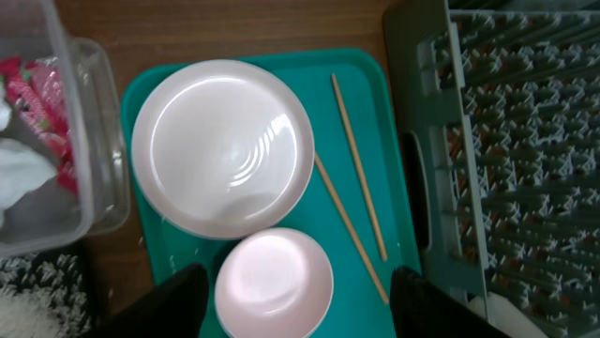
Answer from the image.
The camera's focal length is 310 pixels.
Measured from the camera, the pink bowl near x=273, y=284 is thirty-four centimetres away.
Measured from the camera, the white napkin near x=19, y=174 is twenty-seven centimetres away.
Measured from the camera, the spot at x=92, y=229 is twenty-nine centimetres away.
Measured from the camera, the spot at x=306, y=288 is thirty-four centimetres away.
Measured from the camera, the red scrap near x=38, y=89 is twenty-seven centimetres away.
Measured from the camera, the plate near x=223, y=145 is thirty-three centimetres away.
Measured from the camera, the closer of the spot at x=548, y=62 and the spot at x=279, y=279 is the spot at x=279, y=279.
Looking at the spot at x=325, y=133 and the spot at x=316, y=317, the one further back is the spot at x=325, y=133.
